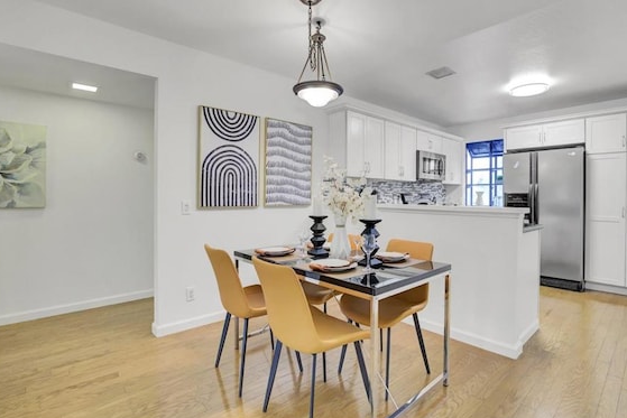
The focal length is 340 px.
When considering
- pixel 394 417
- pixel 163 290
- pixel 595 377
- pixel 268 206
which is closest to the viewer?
pixel 394 417

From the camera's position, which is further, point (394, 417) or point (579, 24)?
point (579, 24)

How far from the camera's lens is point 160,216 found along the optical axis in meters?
3.03

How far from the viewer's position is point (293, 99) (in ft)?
12.7

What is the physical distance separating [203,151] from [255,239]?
1.03 meters

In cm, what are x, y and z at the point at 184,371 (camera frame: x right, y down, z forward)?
(-88, 111, 240)

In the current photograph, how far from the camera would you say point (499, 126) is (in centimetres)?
569

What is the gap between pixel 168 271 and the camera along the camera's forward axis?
10.1ft

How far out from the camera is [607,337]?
2824 mm

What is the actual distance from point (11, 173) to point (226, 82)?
83.7 inches

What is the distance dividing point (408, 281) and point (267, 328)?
5.57 ft

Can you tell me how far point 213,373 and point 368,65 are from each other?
120 inches

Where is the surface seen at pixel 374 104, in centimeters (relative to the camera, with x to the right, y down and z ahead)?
(88, -151, 490)

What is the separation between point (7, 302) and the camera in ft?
10.8

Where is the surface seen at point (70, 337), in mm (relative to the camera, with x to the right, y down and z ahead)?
(-2032, 1078, 2988)

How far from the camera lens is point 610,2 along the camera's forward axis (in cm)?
226

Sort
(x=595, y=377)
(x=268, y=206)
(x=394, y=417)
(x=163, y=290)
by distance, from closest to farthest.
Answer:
1. (x=394, y=417)
2. (x=595, y=377)
3. (x=163, y=290)
4. (x=268, y=206)

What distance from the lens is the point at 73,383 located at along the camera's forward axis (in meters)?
2.27

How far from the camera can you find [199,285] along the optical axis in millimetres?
3273

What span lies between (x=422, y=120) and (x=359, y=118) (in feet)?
7.21

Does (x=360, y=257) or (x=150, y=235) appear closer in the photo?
(x=360, y=257)

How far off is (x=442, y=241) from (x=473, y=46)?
5.80ft
